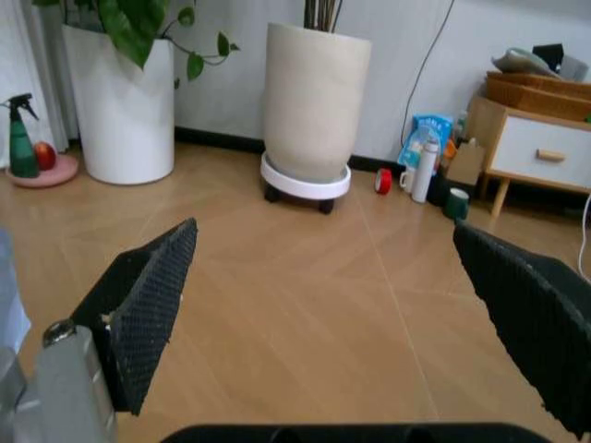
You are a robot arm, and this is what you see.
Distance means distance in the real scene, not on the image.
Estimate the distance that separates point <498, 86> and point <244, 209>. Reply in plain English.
The Euclidean distance from point <498, 86> to point <244, 209> measures 127.6 centimetres.

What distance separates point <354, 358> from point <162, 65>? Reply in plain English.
The segment joining point <354, 358> and point <162, 65> has a length of 101.4 centimetres.

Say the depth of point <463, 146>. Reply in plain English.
The camera is separated from point <463, 146> by 137.1 centimetres.

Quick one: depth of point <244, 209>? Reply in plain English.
The camera's distance to point <244, 209> comes out to 117.6 centimetres.

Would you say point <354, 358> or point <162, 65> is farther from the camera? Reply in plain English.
Given point <354, 358> and point <162, 65>, the farther one from the lens is point <162, 65>.

